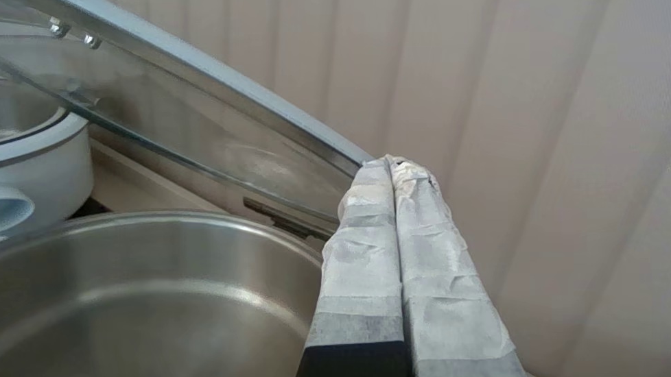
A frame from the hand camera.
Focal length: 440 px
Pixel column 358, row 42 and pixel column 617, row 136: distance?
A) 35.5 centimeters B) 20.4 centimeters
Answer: B
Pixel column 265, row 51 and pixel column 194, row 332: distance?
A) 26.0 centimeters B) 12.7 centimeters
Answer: A
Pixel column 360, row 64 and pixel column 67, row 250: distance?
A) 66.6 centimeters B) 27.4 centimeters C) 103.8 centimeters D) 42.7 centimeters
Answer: B
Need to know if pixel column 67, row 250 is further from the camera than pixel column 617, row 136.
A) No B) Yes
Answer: B
